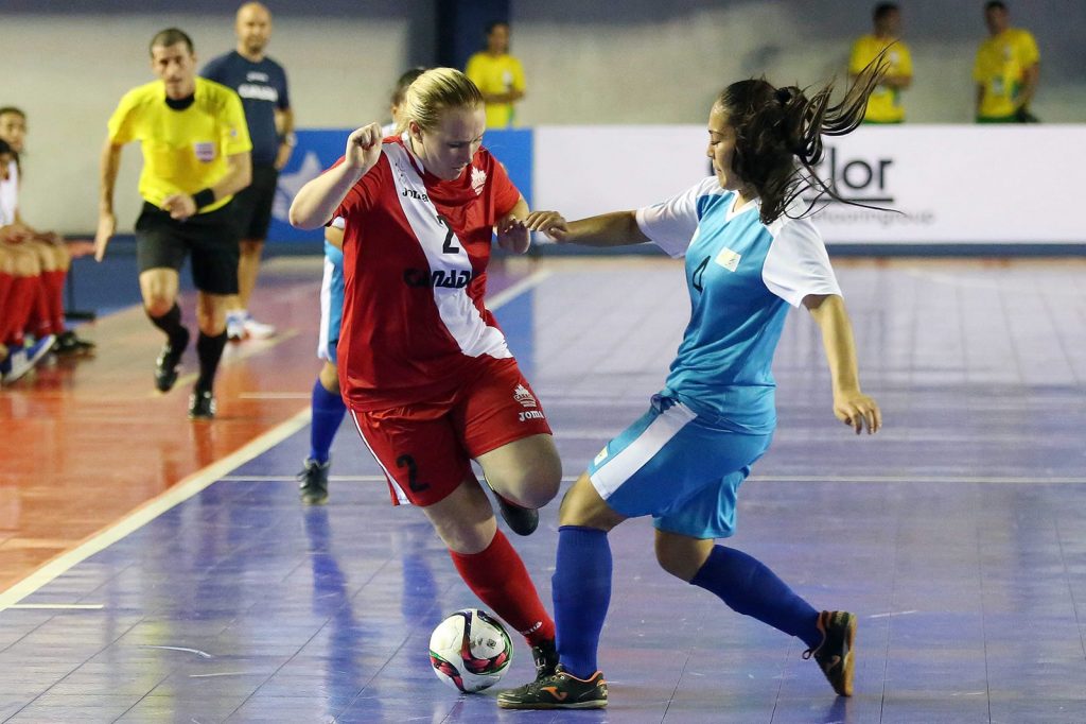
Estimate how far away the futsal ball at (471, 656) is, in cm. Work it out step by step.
Edges: (428, 650), (513, 650)
Actual size ≈ 25.0 cm
Size in pixels = 513 − 428 = 85 px
Focal length ≈ 3070 px
Distance = focal length × actual size ÷ size in pixels = 3070 × 25.0 ÷ 85 = 902.9 cm
